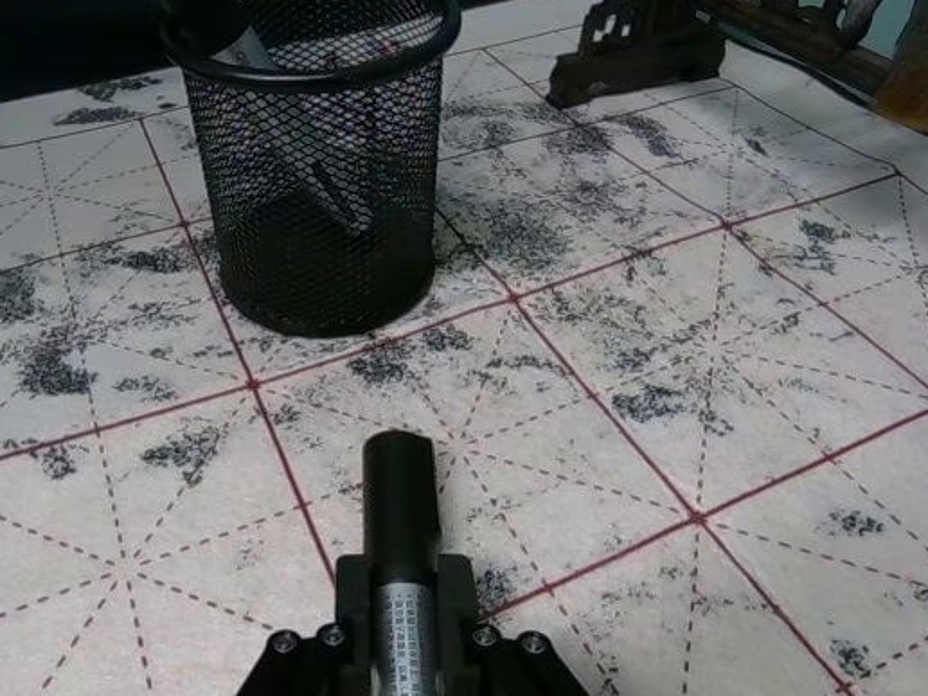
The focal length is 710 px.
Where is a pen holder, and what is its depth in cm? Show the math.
Pixel: (324, 189)
Edges: (200, 151), (436, 151)
Apparent span = 436 − 200 = 236 px
Real span ≈ 7.5 cm
Distance from the camera = focal length × real span / apparent span = 710 × 7.5 / 236 = 22.6 cm
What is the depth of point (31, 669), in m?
0.174
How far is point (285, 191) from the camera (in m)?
0.215
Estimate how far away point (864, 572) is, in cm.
18.8
